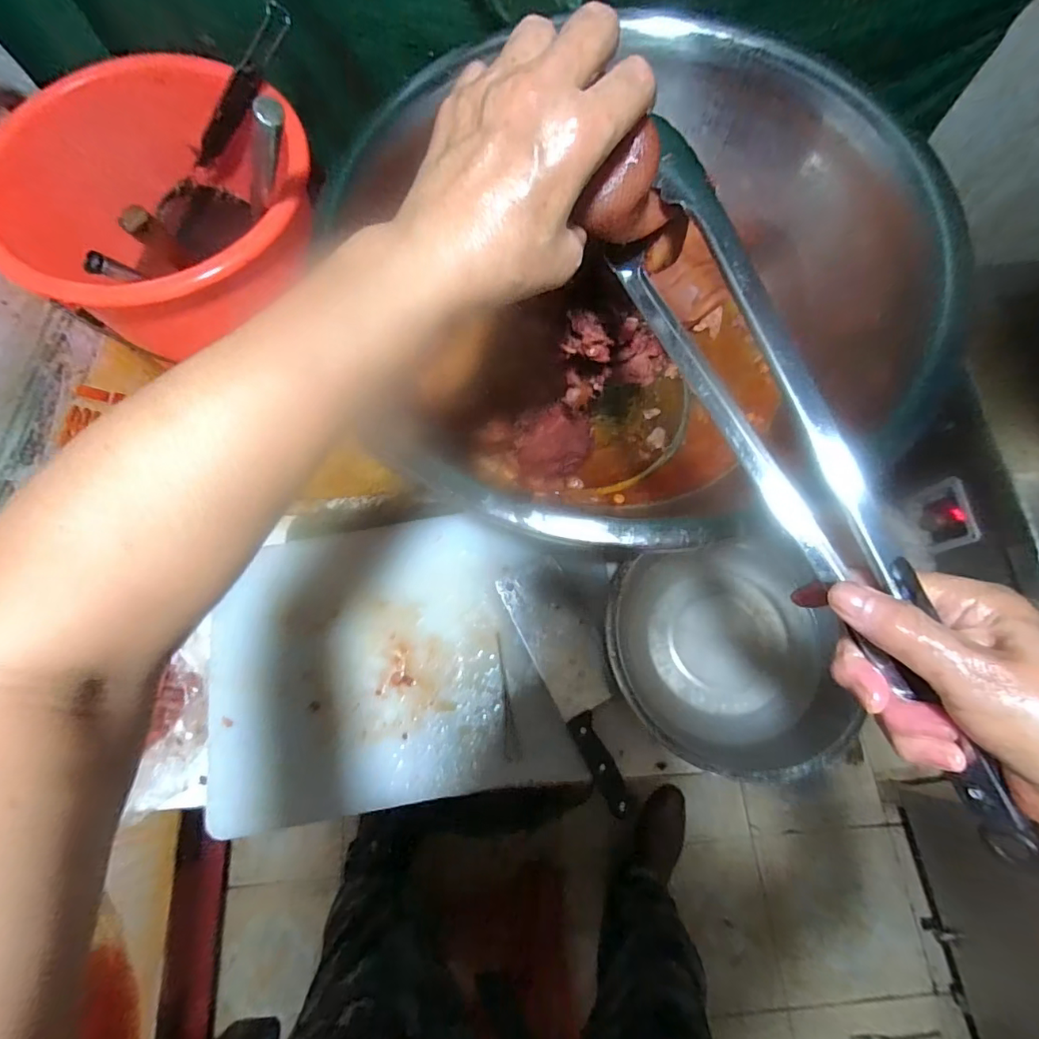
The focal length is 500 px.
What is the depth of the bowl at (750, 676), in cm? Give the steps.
Endpoints: (605, 635), (839, 635)
Real size ≈ 26.9 cm
Size in the image = 839 − 605 = 234 px
Distance = focal length × real size / size in the image = 500 × 26.9 / 234 = 57.5 cm
